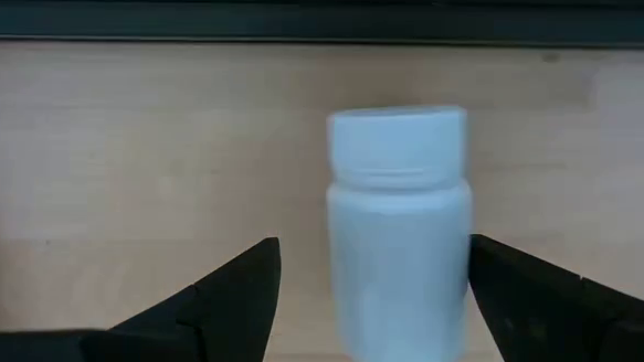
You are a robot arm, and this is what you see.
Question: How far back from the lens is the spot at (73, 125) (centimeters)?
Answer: 11.3 centimeters

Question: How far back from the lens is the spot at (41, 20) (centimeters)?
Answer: 10.2 centimeters

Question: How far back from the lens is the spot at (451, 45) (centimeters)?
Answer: 10.3 centimeters

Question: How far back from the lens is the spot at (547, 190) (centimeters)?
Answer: 11.5 centimeters

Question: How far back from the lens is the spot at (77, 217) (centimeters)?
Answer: 12.1 centimeters

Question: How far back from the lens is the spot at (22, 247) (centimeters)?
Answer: 12.4 centimeters

